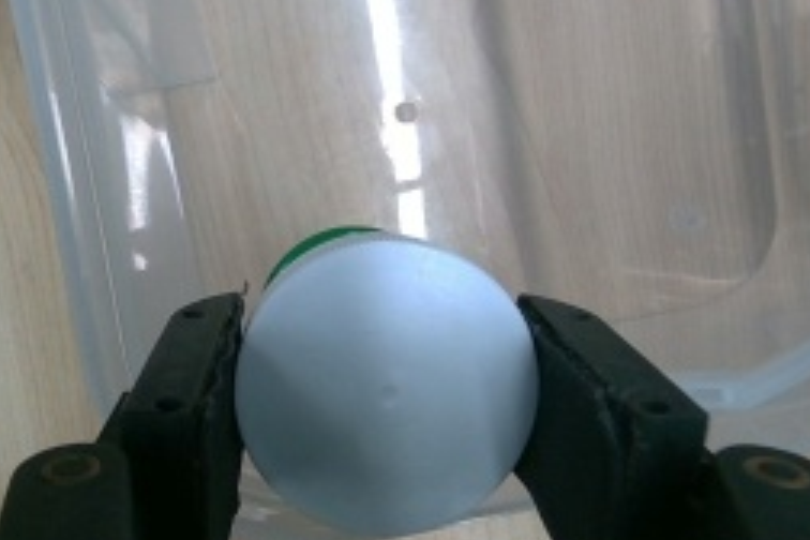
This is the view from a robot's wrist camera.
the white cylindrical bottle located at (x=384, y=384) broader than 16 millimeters yes
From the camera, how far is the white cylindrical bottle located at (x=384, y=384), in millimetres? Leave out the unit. 88
